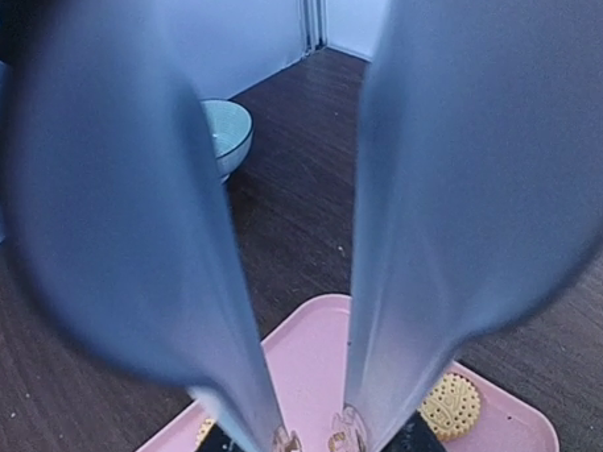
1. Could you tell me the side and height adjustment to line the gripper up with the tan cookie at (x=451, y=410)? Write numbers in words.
four inches right; six inches down
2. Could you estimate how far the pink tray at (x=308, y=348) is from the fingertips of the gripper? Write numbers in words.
nine inches
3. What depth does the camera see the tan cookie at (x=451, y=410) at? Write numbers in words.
ten inches
